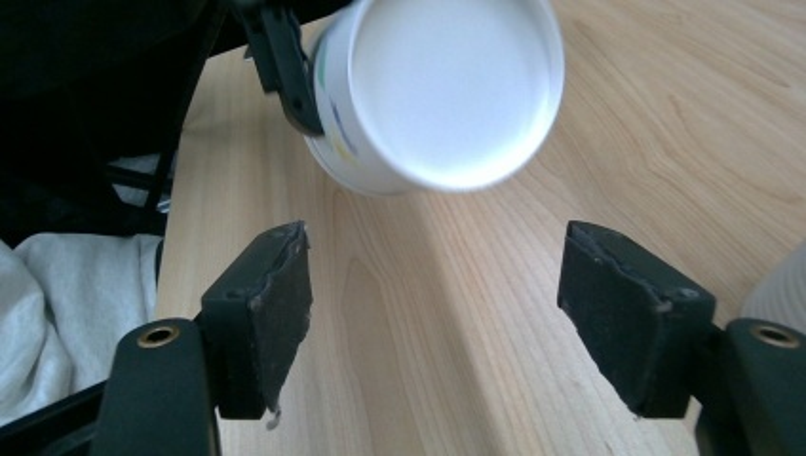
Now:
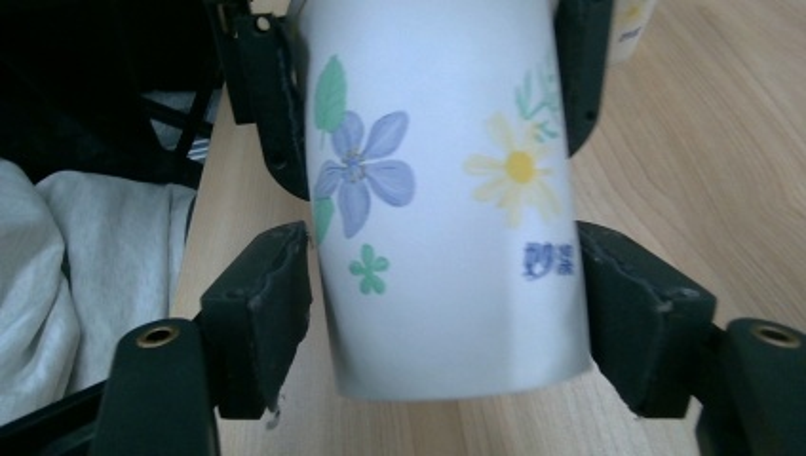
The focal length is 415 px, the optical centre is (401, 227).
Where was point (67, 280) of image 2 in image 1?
[53, 324]
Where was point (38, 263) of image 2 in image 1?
[21, 310]
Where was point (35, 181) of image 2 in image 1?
[12, 246]
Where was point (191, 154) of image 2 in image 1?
[159, 208]
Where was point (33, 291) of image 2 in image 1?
[22, 338]
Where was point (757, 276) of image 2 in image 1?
[628, 227]
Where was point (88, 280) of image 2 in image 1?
[72, 323]
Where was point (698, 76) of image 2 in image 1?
[576, 77]
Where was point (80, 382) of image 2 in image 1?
hidden
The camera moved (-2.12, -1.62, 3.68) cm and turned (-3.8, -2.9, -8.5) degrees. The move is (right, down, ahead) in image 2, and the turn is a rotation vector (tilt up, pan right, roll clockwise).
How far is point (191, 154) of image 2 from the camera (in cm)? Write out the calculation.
Match in image 1: (159, 208)
Lens distortion: small
Without the rotation = (159, 208) rotated by (3.8, 2.9, 8.5) degrees = (192, 148)
Disparity in y = 148 − 154 = -6 px, too small to triangulate
Depth ≈ 33.7 cm
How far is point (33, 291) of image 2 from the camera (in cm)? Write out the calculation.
Match in image 1: (22, 338)
Lens distortion: small
Without the rotation = (22, 338) rotated by (3.8, 2.9, 8.5) degrees = (53, 253)
Disparity in y = 253 − 291 = -38 px
Pixels from centre = 253 − 227 = 26 px
Depth = (focal length × move down − pixels from centre × move ahead) ÷ disparity = (415 × (-1.62) − 26 × 3.68) ÷ (-38) = (-672.3 − 95.68) ÷ (-38) = -767.98 ÷ (-38) = 20.2 cm
